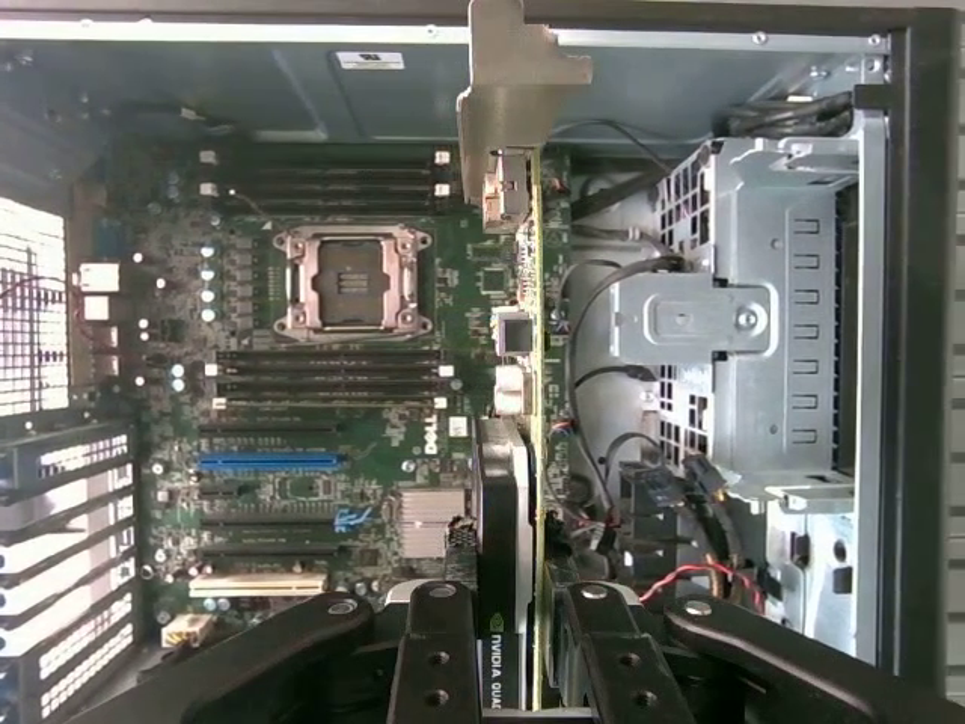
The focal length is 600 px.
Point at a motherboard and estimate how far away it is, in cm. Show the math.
Position in the image: (329, 317)
Edge pixels: (134, 393), (562, 382)
Size in pixels = sqrt((562 - 134)^2 + (393 - 382)^2) = 428 px
Physical size: about 28.1 cm
Depth = focal length * physical size / size in pixels = 600 * 28.1 / 428 = 39.4 cm
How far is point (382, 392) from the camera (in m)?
0.390
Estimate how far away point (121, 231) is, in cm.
38.0
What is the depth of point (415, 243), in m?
0.387
